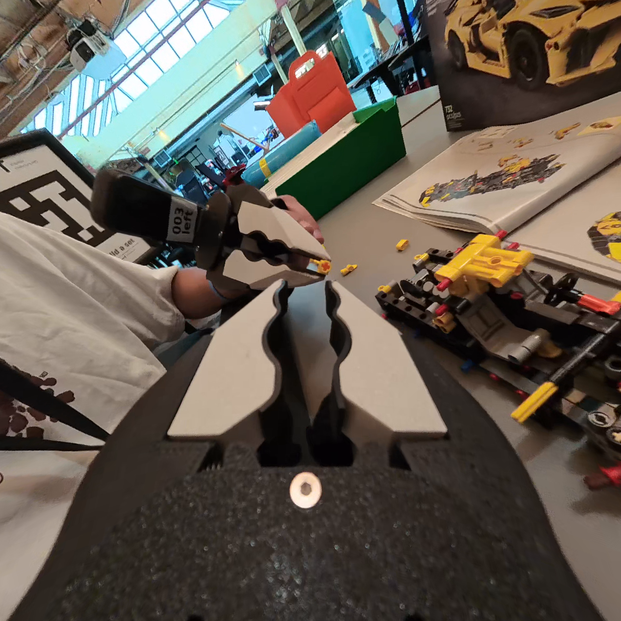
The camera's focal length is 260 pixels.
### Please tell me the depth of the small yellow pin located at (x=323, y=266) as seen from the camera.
Roughly 16.1 cm.

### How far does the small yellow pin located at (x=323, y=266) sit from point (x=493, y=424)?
Roughly 11.7 cm.

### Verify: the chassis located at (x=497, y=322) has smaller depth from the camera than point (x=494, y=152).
Yes.

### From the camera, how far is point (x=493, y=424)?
Roughly 6.5 cm.

